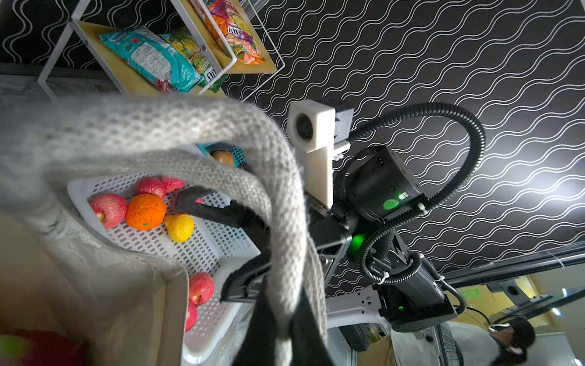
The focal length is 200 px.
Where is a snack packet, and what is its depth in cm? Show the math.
Position in the image: (151, 56)
Opposite edges: (138, 72), (164, 41)
Span in the image = √((164 - 138)² + (72 - 41)²) = 40 px
True span ≈ 7.3 cm
Depth = focal length · true span / span in the image = 200 · 7.3 / 40 = 36.5 cm
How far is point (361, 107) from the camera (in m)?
0.622
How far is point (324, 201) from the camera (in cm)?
15.9
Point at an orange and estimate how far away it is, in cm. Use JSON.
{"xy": [147, 207], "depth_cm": 38.7}
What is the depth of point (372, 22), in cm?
55.0
